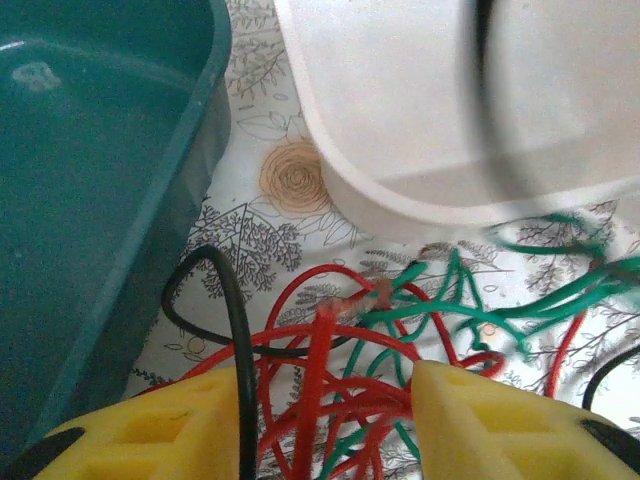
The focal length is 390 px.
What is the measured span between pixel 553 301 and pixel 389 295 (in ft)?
0.243

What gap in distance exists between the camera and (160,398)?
0.075 m

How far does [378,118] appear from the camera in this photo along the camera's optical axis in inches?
7.87

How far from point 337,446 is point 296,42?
0.484 feet

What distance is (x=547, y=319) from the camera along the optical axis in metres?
0.174

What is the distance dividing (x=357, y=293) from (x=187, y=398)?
107 millimetres

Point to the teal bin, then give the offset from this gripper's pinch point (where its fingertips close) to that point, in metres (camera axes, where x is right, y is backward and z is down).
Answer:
(80, 200), offset (-0.115, -0.086, -0.053)

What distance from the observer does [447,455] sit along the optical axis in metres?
0.066

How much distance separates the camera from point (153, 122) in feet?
0.630

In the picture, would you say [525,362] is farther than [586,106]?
No

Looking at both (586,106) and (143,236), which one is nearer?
(143,236)

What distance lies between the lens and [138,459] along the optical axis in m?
0.059

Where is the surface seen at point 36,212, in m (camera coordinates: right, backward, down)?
(-0.132, -0.177, -0.013)

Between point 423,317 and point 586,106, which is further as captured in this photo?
point 586,106

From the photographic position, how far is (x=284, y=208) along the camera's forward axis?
7.31 inches

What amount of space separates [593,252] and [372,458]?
140mm

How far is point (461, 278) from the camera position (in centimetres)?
17.8

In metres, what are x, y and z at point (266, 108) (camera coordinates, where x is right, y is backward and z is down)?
(-0.030, -0.202, -0.069)

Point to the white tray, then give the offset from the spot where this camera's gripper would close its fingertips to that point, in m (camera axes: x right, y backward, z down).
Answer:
[451,100], offset (0.066, -0.111, -0.108)
